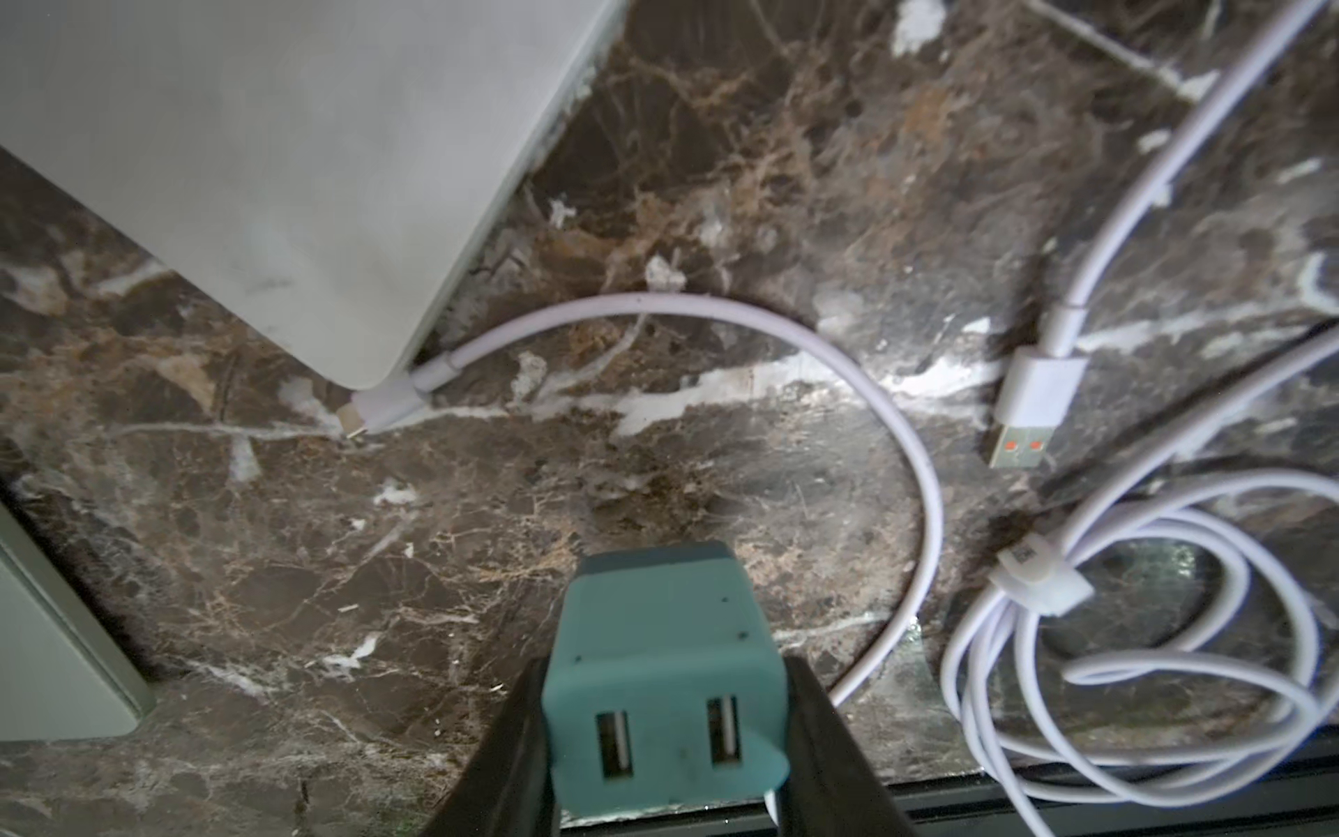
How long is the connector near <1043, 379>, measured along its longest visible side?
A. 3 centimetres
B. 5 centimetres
A
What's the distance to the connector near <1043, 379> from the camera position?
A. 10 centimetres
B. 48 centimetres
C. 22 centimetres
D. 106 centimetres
A
